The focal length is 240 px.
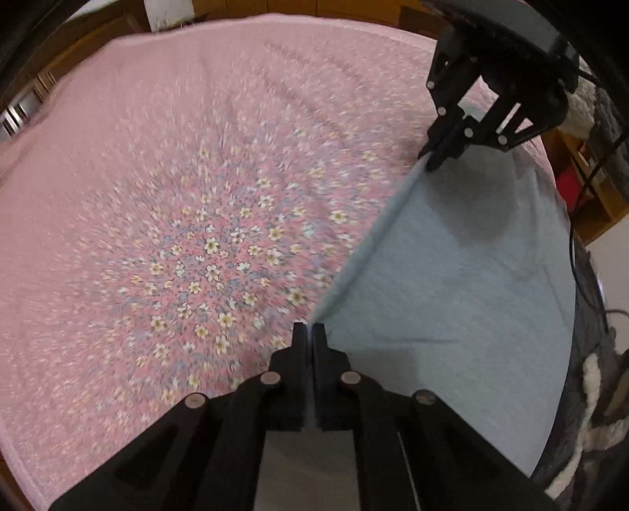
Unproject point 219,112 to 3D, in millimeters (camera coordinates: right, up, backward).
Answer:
(-109, 197, -241)

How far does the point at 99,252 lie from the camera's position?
0.182m

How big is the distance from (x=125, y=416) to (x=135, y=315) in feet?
0.313

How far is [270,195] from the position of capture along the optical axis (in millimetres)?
197

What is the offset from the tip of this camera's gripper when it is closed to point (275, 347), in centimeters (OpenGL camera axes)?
(-2.0, -2.0, -2.8)

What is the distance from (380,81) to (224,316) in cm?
38.0

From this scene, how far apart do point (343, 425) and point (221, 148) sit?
0.255 meters

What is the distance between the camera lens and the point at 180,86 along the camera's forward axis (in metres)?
0.280

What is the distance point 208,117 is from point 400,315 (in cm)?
30.2

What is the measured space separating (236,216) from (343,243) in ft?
0.296

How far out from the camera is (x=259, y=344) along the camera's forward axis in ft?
0.522

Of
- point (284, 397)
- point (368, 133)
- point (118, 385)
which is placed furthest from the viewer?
point (368, 133)

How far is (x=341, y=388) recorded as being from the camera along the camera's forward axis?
0.239ft

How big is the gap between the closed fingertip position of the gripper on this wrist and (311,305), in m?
0.039

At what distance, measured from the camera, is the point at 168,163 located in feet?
0.705

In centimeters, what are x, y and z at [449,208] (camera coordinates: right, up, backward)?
(12.9, 5.3, -18.1)

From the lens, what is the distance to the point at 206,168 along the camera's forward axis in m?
0.209

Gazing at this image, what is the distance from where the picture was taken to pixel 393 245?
172 mm

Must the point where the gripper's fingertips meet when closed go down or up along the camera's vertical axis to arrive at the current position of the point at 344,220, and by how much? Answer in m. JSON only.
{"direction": "up", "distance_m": 0.073}

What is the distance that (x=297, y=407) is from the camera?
6.7 cm

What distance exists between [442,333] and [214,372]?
0.532ft

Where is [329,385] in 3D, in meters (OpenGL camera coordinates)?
(0.009, -0.041, -0.076)

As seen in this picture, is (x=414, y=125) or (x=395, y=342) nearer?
(x=395, y=342)

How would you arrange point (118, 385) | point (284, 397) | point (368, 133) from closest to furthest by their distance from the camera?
point (284, 397) → point (118, 385) → point (368, 133)

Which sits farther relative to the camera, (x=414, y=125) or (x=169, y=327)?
(x=414, y=125)

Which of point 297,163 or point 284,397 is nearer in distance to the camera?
point 284,397

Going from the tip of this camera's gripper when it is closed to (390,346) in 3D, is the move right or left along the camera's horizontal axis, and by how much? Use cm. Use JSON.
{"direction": "right", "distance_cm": 5.6}
